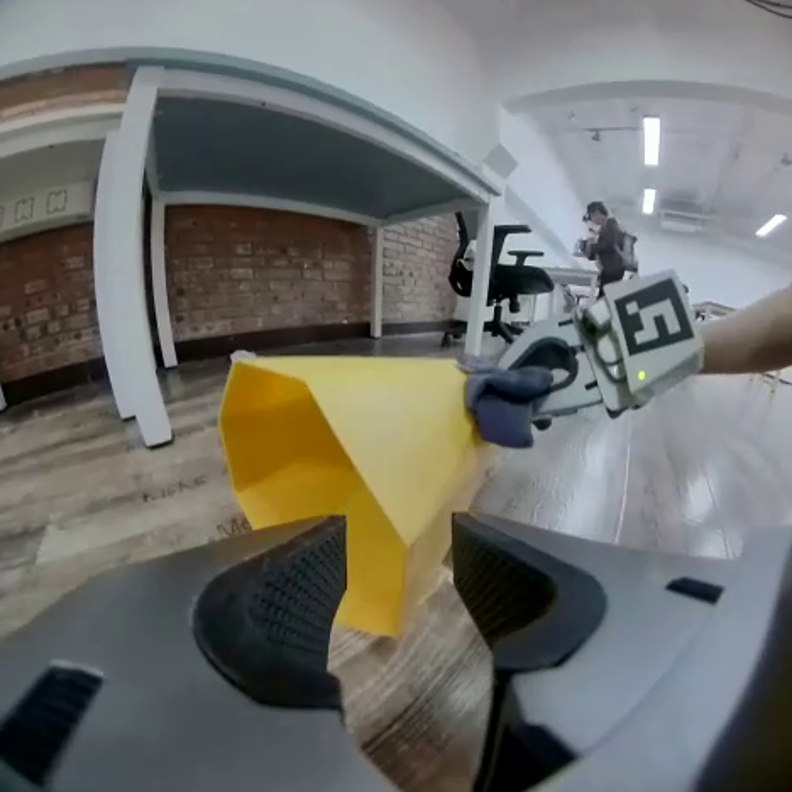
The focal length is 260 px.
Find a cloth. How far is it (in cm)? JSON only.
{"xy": [500, 396], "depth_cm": 20.1}
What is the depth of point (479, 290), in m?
1.007
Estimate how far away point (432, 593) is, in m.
0.211
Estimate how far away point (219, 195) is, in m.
0.774
